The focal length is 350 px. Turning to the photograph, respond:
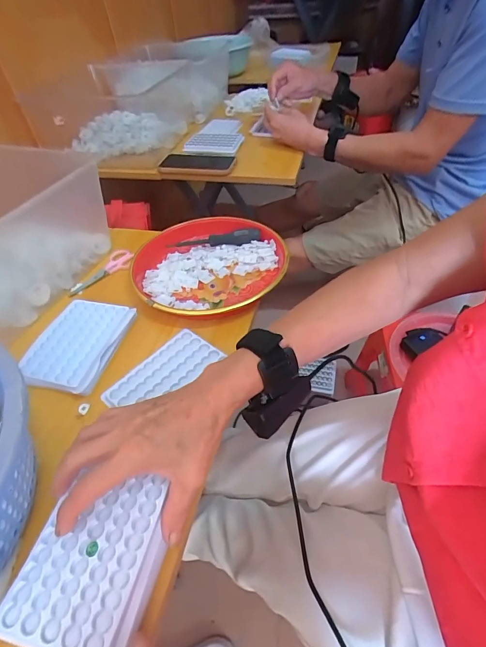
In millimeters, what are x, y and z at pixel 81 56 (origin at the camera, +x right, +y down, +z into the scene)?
(-373, -618, 804)

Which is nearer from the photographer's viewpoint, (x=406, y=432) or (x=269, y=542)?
(x=406, y=432)

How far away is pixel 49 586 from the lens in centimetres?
24.0

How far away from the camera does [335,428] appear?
0.461 metres

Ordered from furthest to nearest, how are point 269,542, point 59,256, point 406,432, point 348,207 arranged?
point 348,207 > point 59,256 > point 269,542 > point 406,432

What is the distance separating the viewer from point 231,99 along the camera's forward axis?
0.990m

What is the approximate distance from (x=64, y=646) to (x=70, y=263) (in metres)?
0.447

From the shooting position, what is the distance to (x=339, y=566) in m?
0.359

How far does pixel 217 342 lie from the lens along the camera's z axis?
0.451 metres

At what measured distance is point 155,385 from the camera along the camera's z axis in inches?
15.03

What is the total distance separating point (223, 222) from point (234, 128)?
1.420 ft

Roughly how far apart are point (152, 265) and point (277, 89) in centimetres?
58.8

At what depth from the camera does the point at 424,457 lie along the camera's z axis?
0.298 meters

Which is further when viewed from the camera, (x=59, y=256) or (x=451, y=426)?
(x=59, y=256)

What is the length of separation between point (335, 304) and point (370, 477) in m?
0.235

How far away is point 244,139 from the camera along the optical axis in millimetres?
826

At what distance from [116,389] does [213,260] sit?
238 mm

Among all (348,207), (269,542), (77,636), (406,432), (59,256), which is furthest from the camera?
(348,207)

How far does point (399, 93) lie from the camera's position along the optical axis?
0.860 metres

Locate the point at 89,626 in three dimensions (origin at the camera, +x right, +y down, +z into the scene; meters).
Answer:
(-0.098, 0.195, 0.224)

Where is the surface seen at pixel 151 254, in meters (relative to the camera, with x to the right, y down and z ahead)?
(-0.138, -0.105, 0.528)

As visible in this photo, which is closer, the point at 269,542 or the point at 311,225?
the point at 269,542

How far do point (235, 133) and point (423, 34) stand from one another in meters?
0.463
